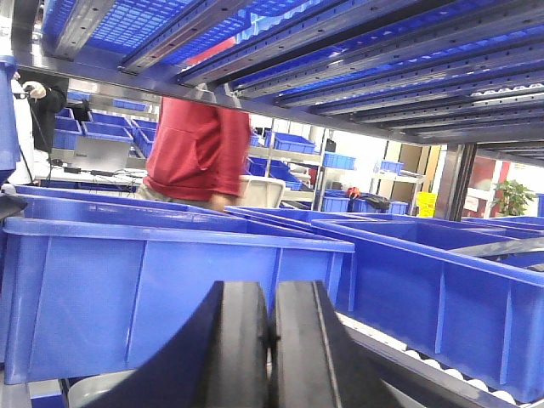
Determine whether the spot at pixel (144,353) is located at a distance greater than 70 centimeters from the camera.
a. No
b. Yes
a.
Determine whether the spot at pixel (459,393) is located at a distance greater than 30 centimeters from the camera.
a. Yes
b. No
a.
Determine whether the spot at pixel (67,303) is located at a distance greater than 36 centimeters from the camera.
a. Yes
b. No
a.
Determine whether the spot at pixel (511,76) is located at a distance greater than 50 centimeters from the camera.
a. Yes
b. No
a.
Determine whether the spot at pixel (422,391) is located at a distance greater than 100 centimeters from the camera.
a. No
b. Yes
a.
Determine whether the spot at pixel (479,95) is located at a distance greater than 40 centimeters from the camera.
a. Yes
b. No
a.
